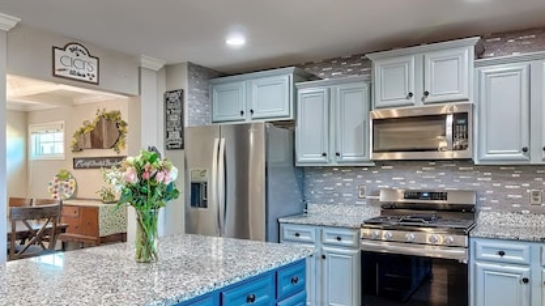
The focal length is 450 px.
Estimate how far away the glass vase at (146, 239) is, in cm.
208.8
